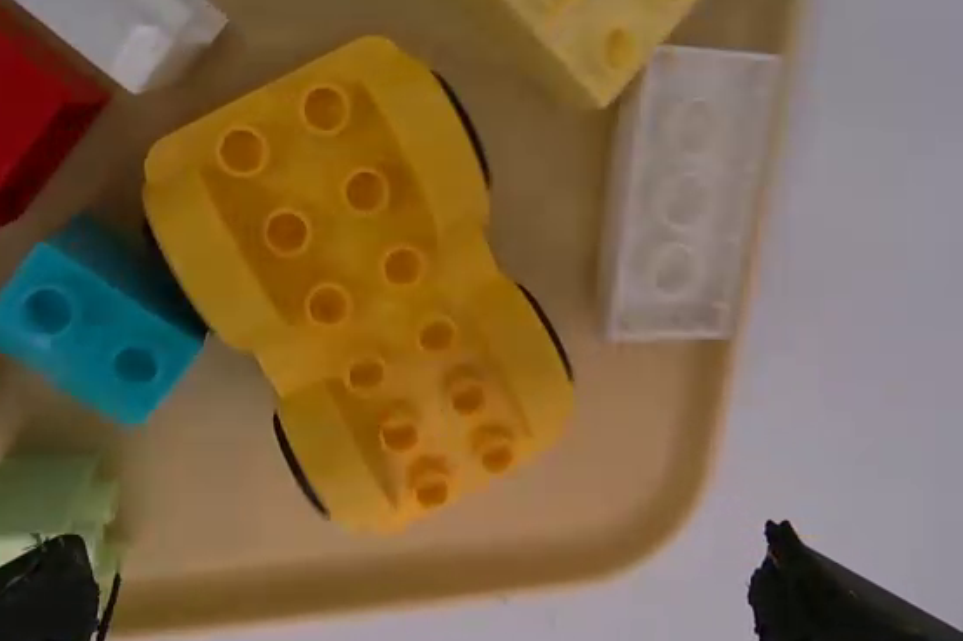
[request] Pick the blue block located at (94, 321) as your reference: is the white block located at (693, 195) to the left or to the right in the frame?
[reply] right
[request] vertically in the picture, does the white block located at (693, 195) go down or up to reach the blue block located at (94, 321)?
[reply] down
